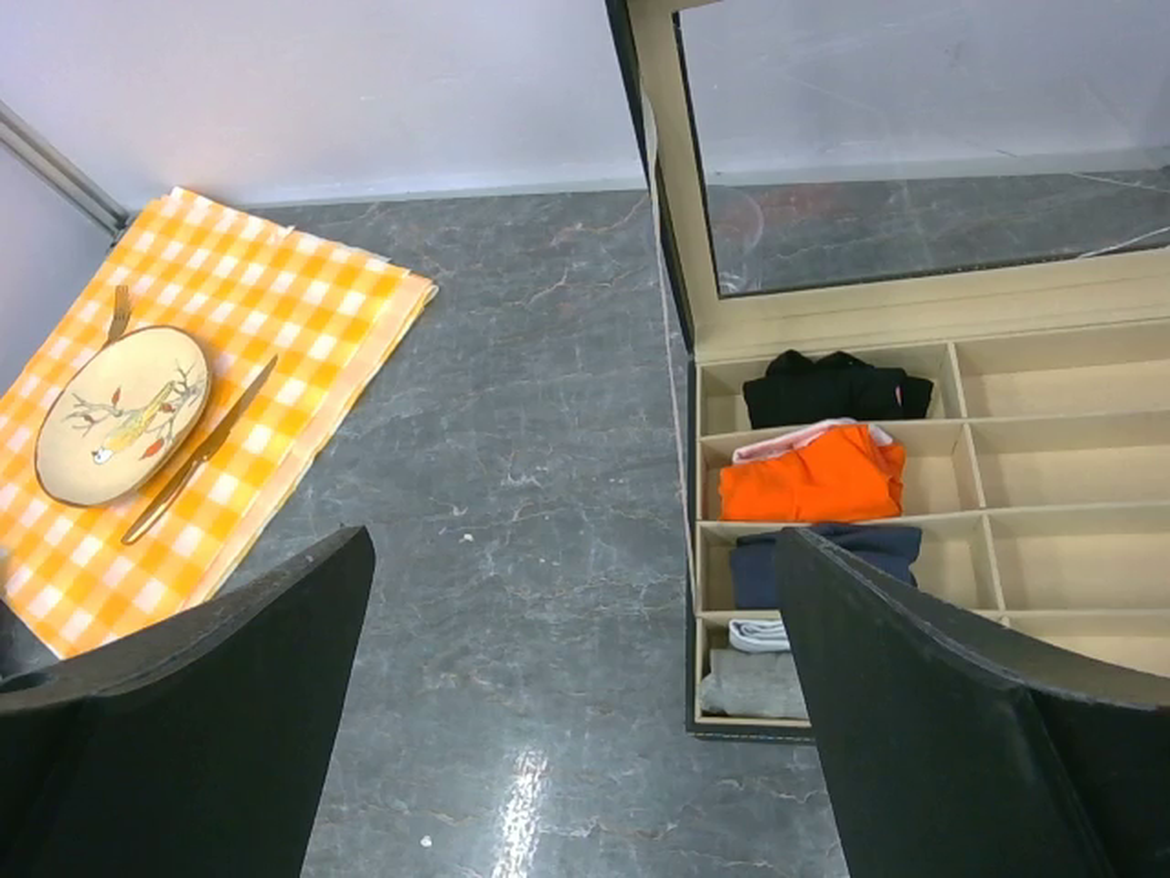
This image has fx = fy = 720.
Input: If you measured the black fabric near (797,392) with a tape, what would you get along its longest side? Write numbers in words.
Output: eleven centimetres
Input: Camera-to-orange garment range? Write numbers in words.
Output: forty-two centimetres
